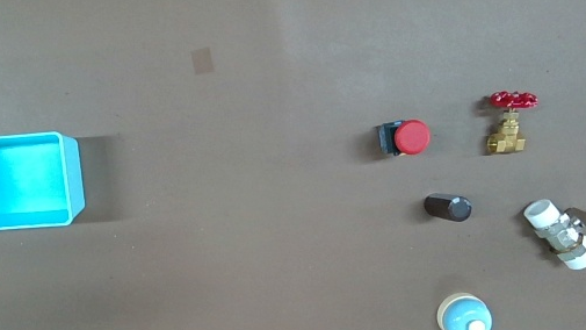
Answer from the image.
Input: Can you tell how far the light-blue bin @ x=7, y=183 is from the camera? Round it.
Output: That's 59 centimetres.
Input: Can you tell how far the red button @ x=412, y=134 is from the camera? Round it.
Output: That's 50 centimetres.
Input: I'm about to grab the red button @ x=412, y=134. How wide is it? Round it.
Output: Something like 4 centimetres.
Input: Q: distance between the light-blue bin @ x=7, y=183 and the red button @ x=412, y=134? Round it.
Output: It comes to 51 centimetres.
